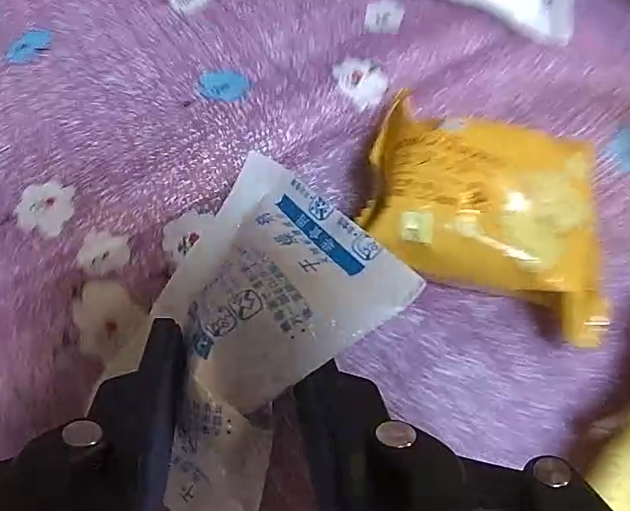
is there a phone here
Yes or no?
no
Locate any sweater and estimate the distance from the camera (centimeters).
I can't tell, because I don't see any sweater.
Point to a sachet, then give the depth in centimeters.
(x=292, y=282), 10.8 cm
